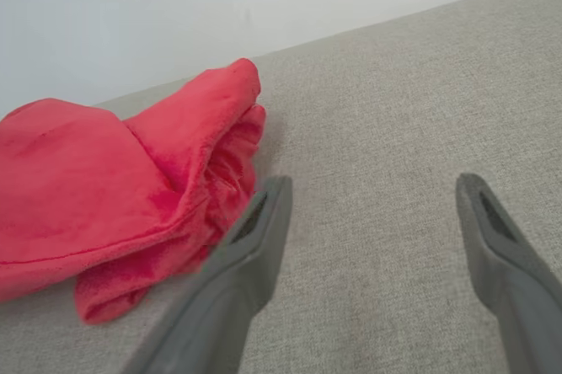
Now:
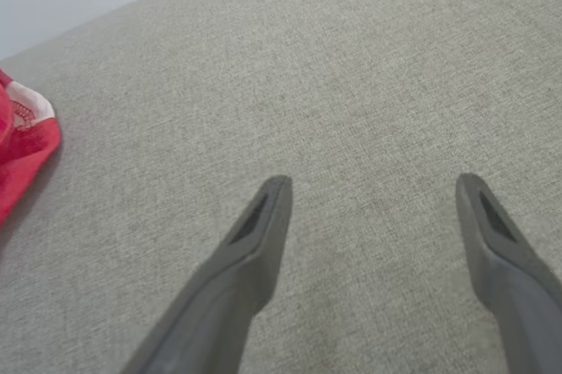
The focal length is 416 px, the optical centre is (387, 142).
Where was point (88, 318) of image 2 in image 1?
[269, 335]
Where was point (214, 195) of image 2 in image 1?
[374, 248]
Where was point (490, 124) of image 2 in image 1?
out of view
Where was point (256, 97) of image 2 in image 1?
[407, 165]
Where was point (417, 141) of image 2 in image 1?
[556, 232]
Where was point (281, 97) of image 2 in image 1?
[429, 169]
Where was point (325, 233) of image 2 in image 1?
[474, 301]
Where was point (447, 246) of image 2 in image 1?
out of view
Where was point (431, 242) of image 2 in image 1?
out of view
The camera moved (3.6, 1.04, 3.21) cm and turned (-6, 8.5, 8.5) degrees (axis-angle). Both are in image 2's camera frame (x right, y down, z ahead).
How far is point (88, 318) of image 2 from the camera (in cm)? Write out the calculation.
In image 1: (269, 335)
Lens distortion: too large to triangulate
Depth ~ 13.1 cm
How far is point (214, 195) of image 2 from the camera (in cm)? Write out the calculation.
In image 1: (374, 248)
Lens distortion: small
With the camera's turn undone = (374, 248) rotated by (6, -8.5, -8.5) degrees = (325, 209)
Disparity in x = 325 - 214 = 111 px
Pixels from centre = 325 - 387 = -62 px
Depth = (focal length * move right - pixels from centre * move ahead) / disparity = (416 * 3.6 - (-62) * 3.21) / 111 = (1497.6 - (-199.02)) / 111 = 1696.62 / 111 = 15.3 cm
